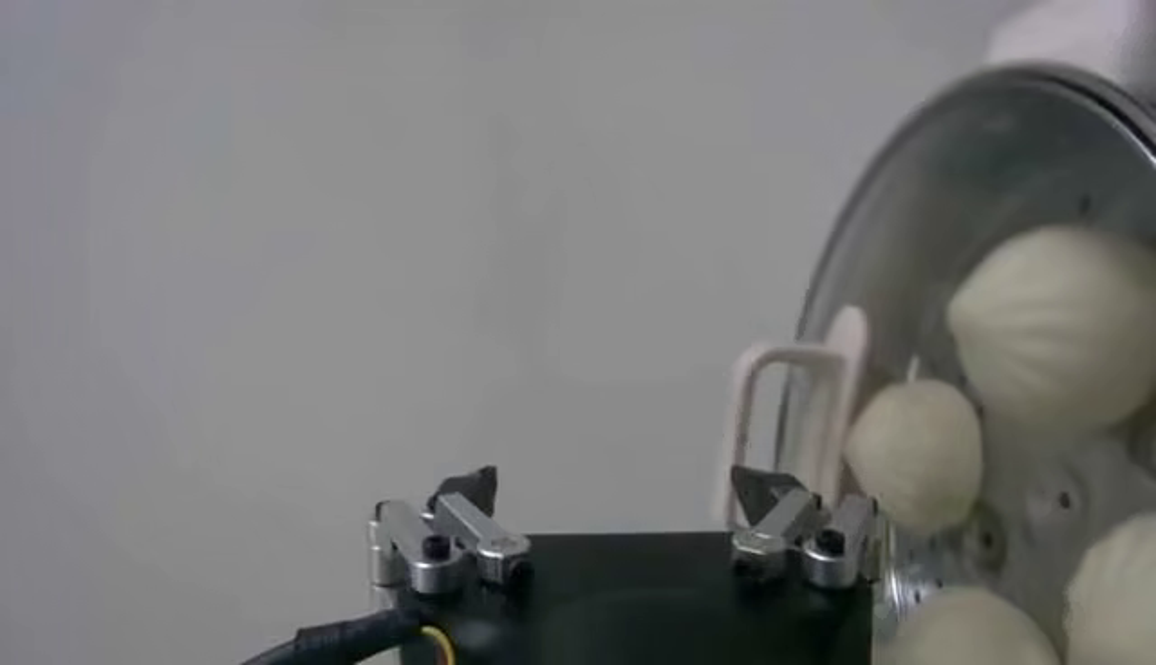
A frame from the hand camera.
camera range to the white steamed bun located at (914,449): 0.28m
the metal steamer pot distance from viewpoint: 0.26m
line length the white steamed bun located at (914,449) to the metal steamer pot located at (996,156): 0.14m
